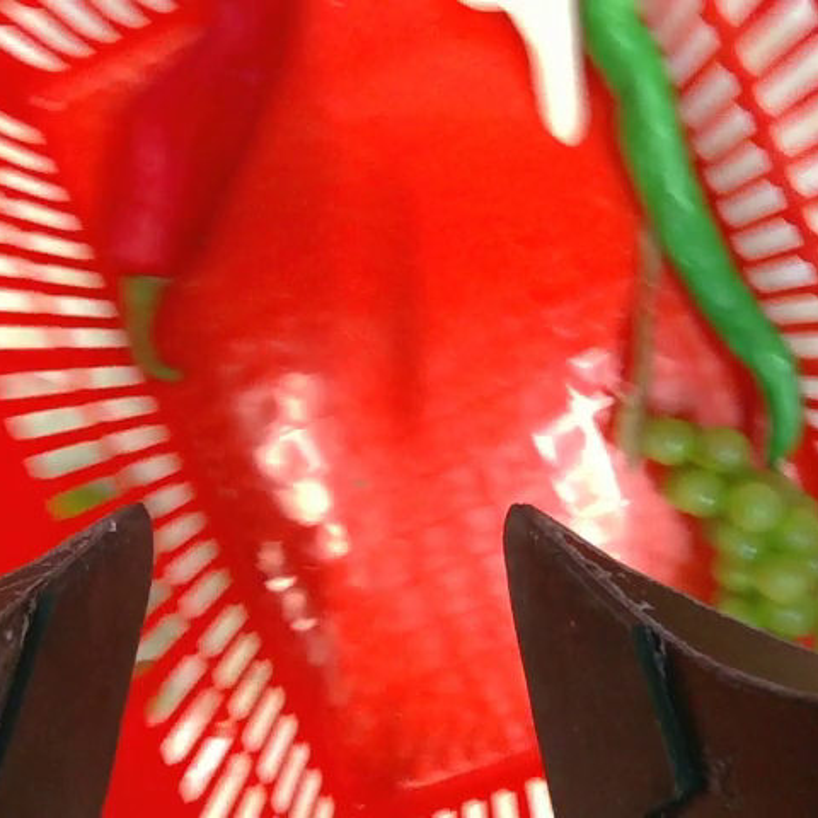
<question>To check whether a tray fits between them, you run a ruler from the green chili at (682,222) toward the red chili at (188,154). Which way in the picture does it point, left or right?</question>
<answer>left</answer>
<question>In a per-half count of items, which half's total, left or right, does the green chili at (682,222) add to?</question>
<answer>right</answer>
